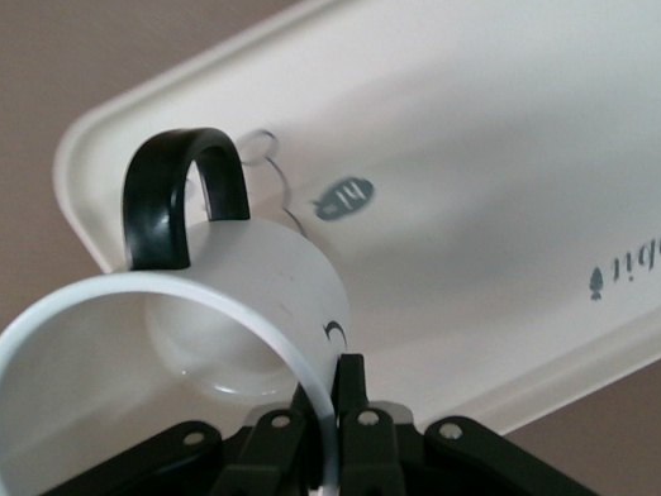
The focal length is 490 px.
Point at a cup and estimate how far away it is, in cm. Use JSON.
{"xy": [131, 362], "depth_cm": 16.4}
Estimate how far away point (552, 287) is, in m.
0.240
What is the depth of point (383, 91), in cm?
21.1
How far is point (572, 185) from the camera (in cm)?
22.9
